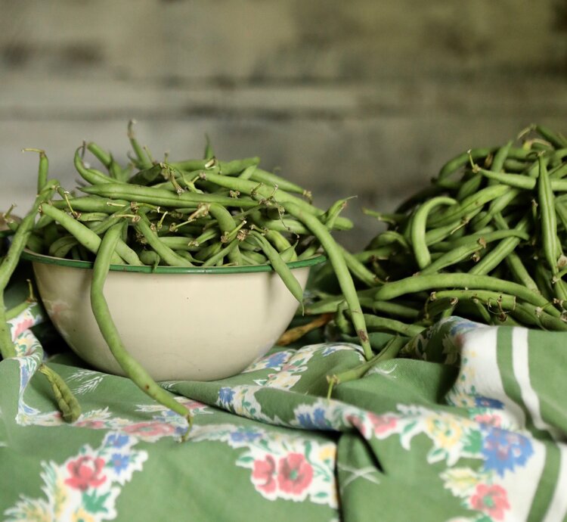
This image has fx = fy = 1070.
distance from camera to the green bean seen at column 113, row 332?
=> 0.730m
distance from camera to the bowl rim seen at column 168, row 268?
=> 0.761m
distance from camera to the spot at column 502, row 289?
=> 0.853m
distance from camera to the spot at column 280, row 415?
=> 0.716m
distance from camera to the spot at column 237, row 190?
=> 0.831m
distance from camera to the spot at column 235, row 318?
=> 0.800m
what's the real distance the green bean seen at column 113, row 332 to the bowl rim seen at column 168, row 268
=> 0.063m
